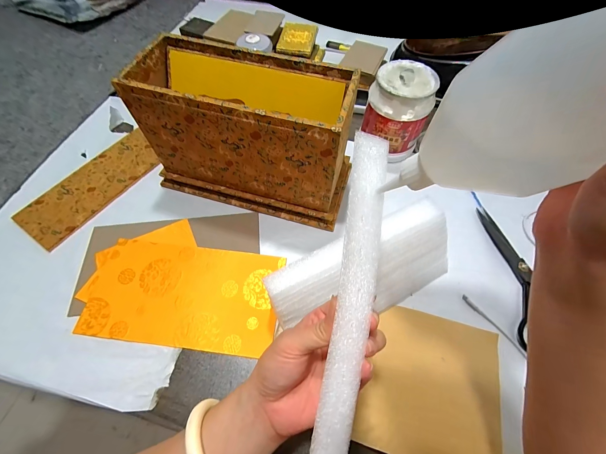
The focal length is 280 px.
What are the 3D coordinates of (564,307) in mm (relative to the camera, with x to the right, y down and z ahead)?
(161, 50, 170)

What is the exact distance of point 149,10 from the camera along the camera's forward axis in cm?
81.9

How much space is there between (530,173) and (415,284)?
11.43 inches

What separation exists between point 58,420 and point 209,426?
3.576ft

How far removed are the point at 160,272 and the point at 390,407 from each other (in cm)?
37.6

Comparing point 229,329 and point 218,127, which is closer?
point 218,127

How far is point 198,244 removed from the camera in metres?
0.457

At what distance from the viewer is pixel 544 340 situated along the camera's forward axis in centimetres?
19.3

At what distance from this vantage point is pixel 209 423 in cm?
23.9

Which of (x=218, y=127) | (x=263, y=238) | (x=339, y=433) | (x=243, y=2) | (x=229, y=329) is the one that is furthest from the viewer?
(x=243, y=2)

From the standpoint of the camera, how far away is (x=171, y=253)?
448 millimetres

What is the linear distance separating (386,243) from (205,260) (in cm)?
28.2

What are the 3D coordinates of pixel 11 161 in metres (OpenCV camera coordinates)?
(-0.547, -0.122, 0.518)

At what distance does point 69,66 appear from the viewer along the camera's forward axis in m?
0.676

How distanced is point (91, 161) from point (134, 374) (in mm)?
407

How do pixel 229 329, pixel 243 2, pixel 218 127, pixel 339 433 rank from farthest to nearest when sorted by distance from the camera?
pixel 243 2, pixel 229 329, pixel 218 127, pixel 339 433

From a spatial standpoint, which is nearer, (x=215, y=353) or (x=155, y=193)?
(x=215, y=353)

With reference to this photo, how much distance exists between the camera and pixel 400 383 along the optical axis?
35.5 centimetres

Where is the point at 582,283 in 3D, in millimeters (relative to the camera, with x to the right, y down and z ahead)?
(156, 31, 154)

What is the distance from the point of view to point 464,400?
352 millimetres

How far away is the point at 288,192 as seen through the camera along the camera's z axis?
1.418 ft

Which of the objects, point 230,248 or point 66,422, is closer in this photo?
point 230,248

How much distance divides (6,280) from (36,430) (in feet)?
2.809
